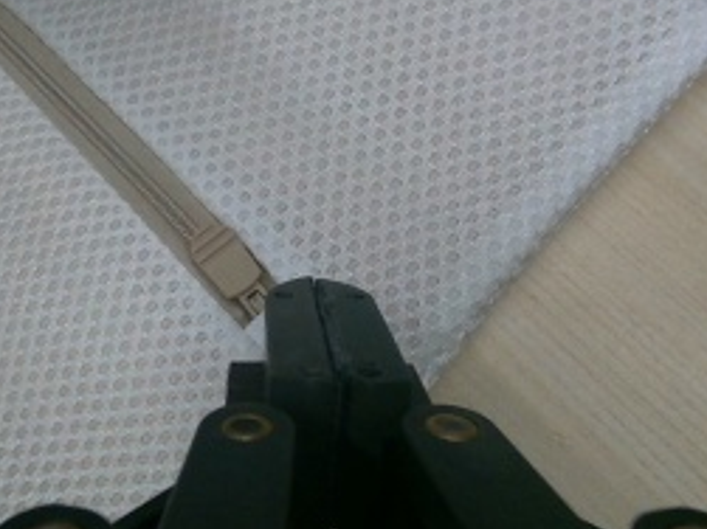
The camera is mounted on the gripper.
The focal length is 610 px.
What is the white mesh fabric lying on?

It is lying on a light wood-look surface.

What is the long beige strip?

A zipper

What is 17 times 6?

102

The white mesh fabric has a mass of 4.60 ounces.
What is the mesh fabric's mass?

4.60 ounces

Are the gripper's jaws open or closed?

The gripper's jaws are closed.

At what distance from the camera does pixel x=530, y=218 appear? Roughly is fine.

5 inches

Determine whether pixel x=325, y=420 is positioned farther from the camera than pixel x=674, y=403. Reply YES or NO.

NO

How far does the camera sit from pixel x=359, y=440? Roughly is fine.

3 inches

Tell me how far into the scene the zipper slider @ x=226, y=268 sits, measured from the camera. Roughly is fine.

5 inches

